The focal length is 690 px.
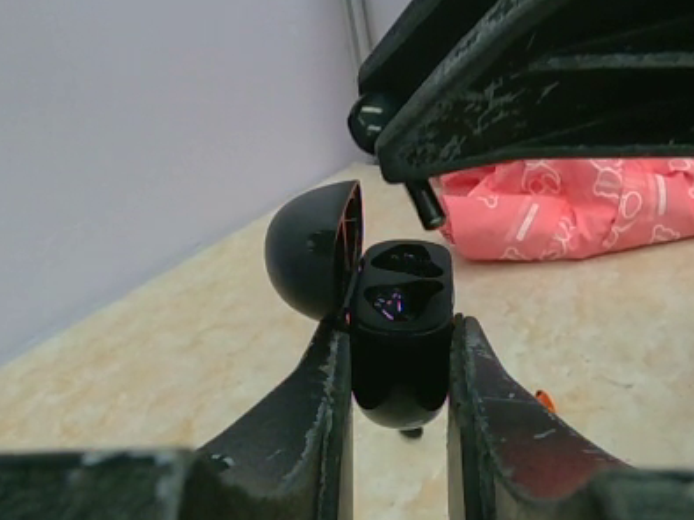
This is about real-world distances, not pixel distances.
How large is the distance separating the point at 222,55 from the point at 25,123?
24.6 centimetres

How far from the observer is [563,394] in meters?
0.47

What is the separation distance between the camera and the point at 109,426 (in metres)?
0.55

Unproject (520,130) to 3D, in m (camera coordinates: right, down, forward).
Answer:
(0.035, -0.026, 0.135)

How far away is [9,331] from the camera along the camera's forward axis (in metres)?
0.68

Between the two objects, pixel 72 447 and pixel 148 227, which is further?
pixel 148 227

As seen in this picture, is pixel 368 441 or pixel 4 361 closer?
pixel 368 441

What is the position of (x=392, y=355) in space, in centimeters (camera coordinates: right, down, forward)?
(0.9, 1.8, 12.6)

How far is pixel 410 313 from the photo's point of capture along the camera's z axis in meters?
0.13

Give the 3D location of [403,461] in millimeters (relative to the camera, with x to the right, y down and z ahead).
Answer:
(37, 131, 449)

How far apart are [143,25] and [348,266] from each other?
0.67 meters

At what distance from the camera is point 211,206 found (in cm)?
84.2

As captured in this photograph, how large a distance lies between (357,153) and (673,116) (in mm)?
919

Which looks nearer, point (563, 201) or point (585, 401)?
point (585, 401)

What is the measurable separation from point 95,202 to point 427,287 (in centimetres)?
65.1

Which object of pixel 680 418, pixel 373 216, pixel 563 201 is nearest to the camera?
pixel 680 418

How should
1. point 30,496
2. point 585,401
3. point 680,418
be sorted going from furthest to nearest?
1. point 585,401
2. point 680,418
3. point 30,496

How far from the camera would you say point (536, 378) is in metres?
0.50

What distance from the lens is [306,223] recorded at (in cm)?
13.5

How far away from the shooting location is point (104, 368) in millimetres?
630

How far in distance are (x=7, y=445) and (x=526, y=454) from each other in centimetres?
56.6

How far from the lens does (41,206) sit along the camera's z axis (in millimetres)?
682

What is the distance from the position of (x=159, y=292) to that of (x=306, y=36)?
1.303 feet
